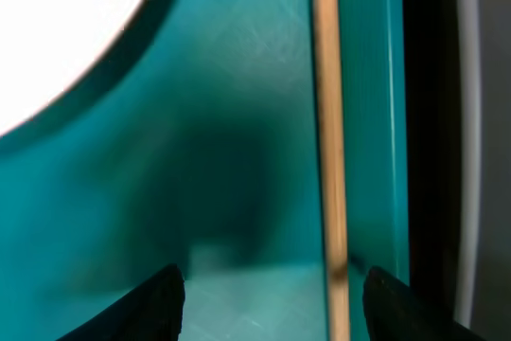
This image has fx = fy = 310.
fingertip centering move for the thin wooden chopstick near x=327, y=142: right 0.018 m and up 0.037 m
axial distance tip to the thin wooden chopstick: 0.023 m
